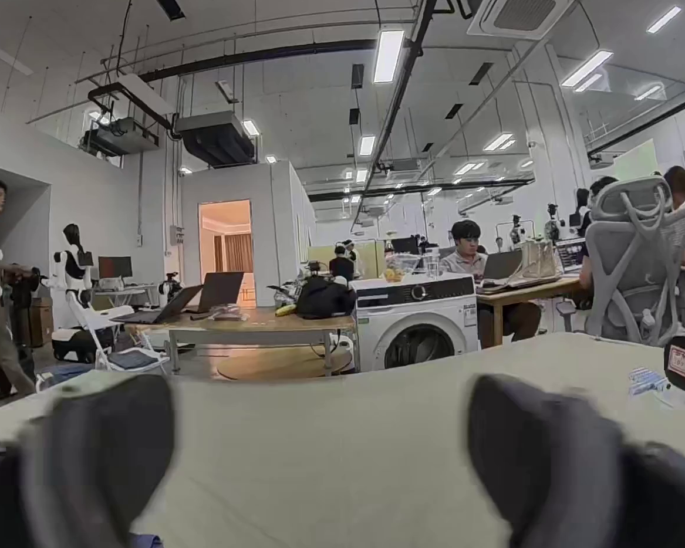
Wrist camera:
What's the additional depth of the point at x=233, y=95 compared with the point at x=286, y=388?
5.76 m
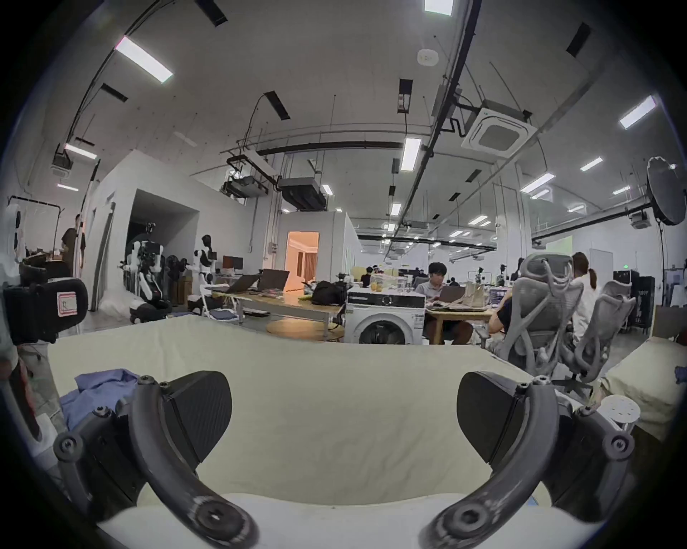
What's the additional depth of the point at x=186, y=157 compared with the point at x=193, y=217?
0.70 m
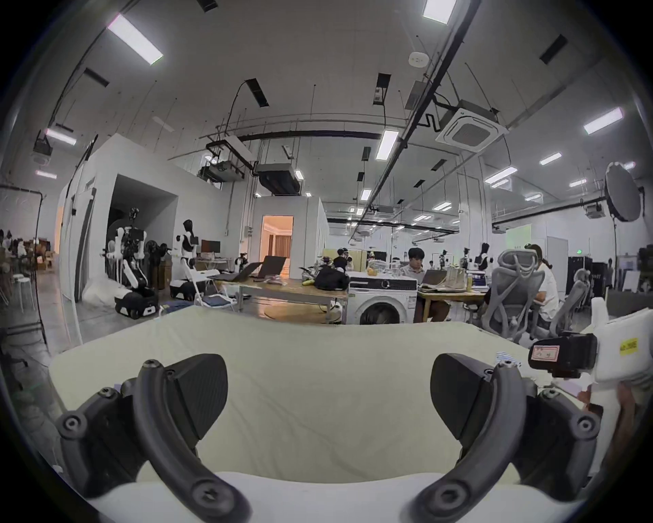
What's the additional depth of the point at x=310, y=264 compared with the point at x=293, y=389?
6.04 m
